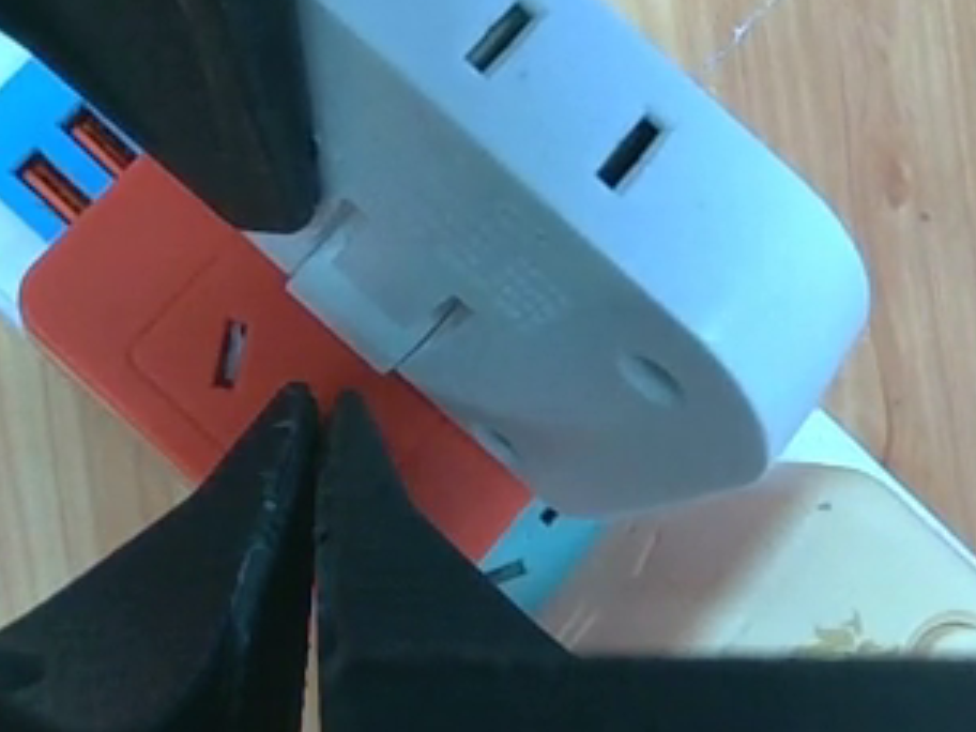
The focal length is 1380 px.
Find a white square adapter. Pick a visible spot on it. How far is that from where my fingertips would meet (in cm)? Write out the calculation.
Where the fingertips would meet: pixel (314, 424), depth ≈ 14.9 cm
White square adapter: pixel (566, 258), depth ≈ 10.2 cm
Ahead = object depth − fingertip depth = 10.2 − 14.9 = -4.7 cm
Right of the fingertips ≈ 2.0 cm
Down from the fingertips ≈ -1.8 cm
Distance = √(ahead² + right² + down²) = √((-4.7)² + 2.0² + (-1.8)²) = 5.4 cm
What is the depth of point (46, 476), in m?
0.233
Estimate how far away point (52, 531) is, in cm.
23.1
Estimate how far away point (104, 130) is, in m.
0.211
